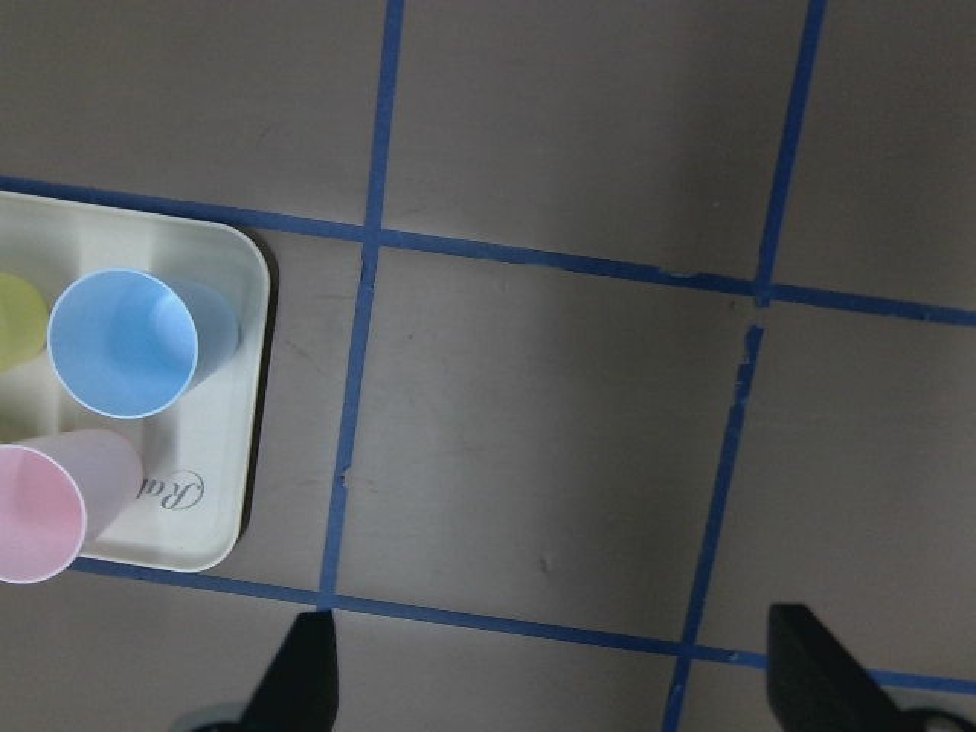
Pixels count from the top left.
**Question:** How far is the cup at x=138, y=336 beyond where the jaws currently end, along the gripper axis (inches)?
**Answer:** 10.3

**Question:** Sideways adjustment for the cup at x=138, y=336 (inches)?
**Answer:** left by 8.8

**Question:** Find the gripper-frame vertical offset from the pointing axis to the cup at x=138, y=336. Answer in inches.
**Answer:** up by 1.9

